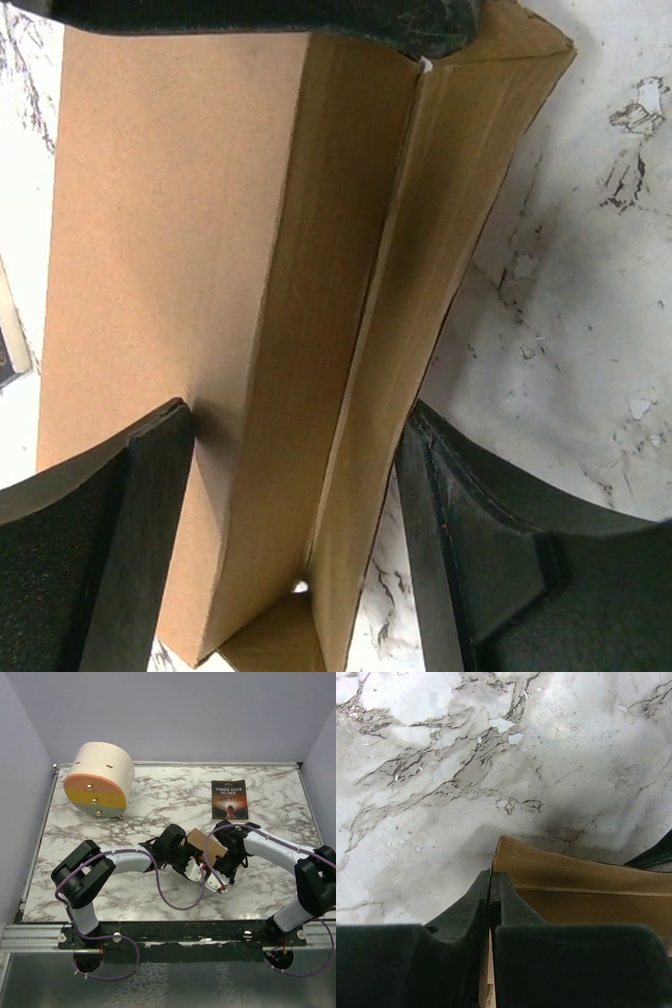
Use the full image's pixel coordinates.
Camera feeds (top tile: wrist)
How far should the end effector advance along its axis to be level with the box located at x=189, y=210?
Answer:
28 mm.
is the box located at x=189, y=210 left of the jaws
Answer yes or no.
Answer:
Yes.
